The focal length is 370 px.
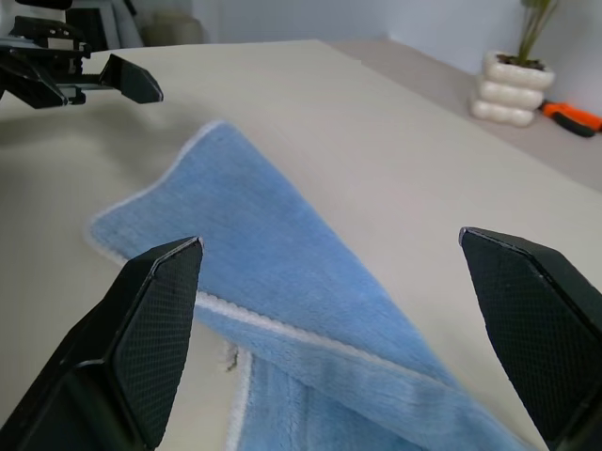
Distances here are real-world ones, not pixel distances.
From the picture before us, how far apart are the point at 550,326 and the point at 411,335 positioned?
0.172 metres

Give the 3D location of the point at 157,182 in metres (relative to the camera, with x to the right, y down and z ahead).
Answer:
(-0.129, -0.039, 0.339)

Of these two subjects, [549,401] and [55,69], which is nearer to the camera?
[549,401]

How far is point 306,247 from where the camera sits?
280mm

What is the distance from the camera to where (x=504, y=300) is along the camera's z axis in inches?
3.18

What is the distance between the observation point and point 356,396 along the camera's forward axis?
0.197 m

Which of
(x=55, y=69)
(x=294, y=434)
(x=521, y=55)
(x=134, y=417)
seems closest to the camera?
(x=134, y=417)

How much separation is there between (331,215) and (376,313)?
11.2cm

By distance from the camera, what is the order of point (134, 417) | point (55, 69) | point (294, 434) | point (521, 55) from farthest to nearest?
point (521, 55)
point (55, 69)
point (294, 434)
point (134, 417)

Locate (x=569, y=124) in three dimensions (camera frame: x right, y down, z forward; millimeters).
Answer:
(405, -151, 551)

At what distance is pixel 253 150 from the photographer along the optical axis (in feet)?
1.261

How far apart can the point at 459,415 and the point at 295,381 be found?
86 millimetres

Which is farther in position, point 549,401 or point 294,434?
point 294,434

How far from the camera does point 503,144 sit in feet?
1.609

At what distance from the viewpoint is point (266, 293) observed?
0.247m

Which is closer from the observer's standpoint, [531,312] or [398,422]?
[531,312]

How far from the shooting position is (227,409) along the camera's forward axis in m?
0.196

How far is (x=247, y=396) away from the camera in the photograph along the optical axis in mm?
201

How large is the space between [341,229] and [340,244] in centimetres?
3.1

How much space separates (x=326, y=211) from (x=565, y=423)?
0.273m

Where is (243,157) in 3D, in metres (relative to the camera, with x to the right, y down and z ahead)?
(-0.055, -0.068, 0.373)

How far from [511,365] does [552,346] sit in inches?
0.57

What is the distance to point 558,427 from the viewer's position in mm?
64
